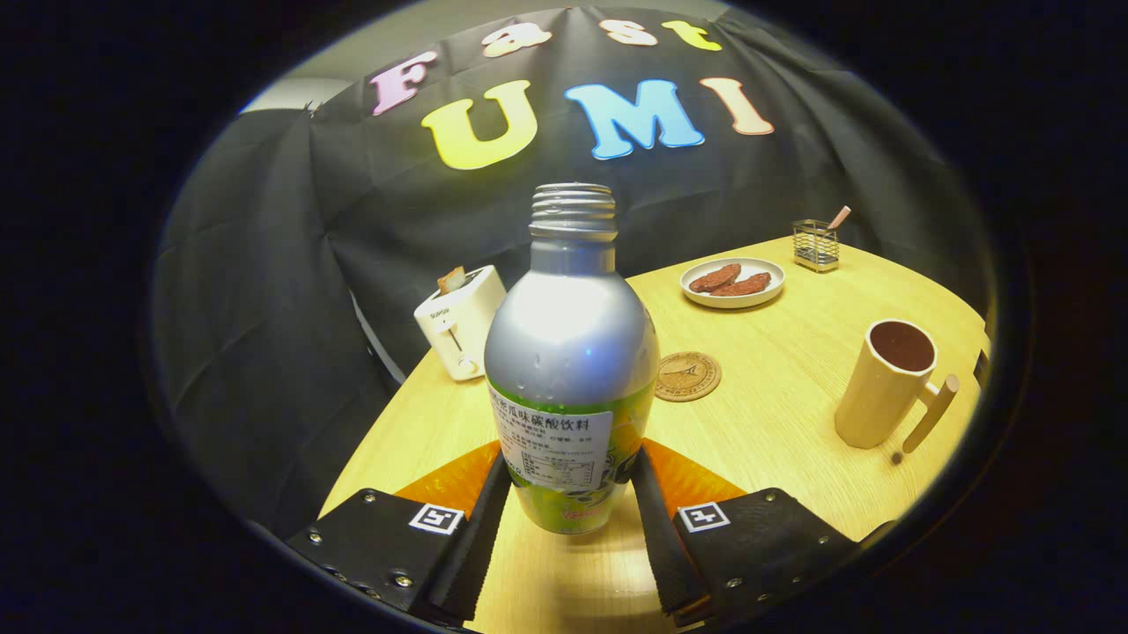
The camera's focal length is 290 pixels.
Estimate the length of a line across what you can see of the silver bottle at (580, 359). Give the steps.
True span ≈ 5.5 cm
Edges: (486, 344), (656, 372)
Span in pixels = sqrt((656 - 486)^2 + (372 - 344)^2) = 172 px
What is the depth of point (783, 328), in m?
0.328
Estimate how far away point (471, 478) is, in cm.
9.8
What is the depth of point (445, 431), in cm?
35.5
